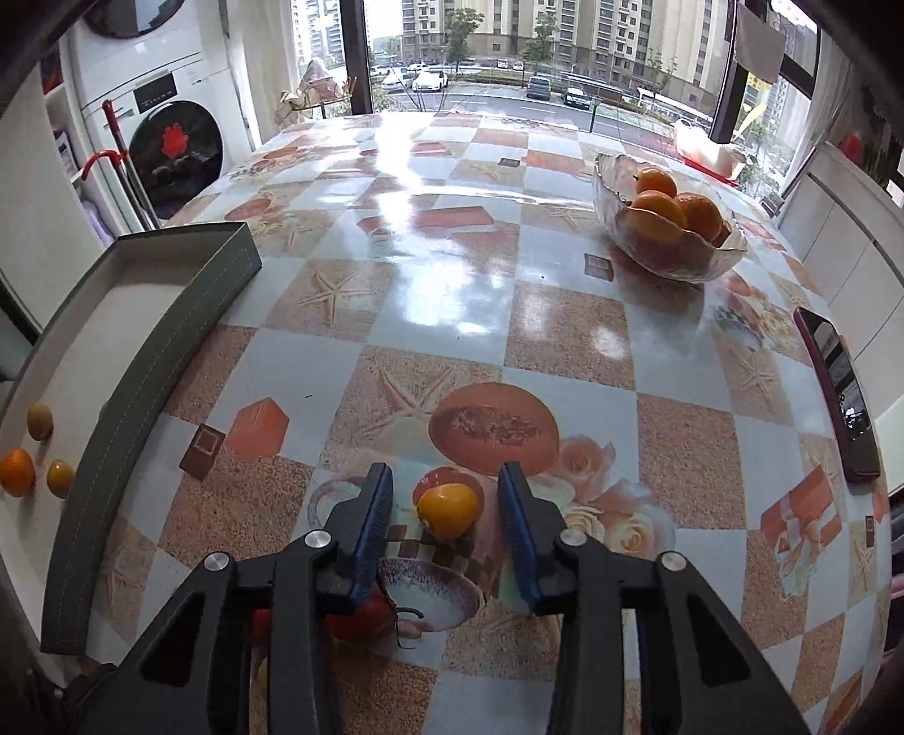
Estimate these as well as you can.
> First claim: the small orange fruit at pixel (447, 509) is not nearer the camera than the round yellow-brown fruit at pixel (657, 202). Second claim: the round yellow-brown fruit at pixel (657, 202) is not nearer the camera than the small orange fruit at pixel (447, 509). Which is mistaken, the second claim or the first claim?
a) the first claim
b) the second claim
a
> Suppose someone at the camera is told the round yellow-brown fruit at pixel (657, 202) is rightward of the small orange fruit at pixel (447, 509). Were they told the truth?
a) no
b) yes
b
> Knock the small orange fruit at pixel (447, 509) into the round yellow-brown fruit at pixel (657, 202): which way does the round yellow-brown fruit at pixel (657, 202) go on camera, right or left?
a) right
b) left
a
